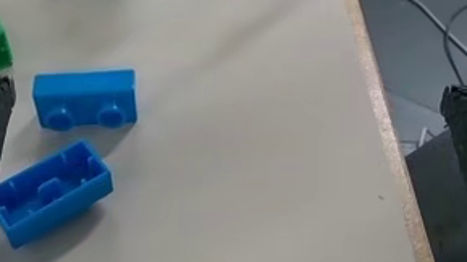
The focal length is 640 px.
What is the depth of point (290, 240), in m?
0.178
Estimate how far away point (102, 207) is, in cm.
18.8
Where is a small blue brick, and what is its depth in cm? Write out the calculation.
Pixel: (78, 99)
Endpoints: (35, 103), (135, 97)
Size in the image = sqrt((135 - 35)^2 + (103 - 97)^2) = 100 px
Real size: about 3.2 cm
Distance from the camera = focal length * real size / size in the image = 640 * 3.2 / 100 = 20.5 cm
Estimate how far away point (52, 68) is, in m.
0.233
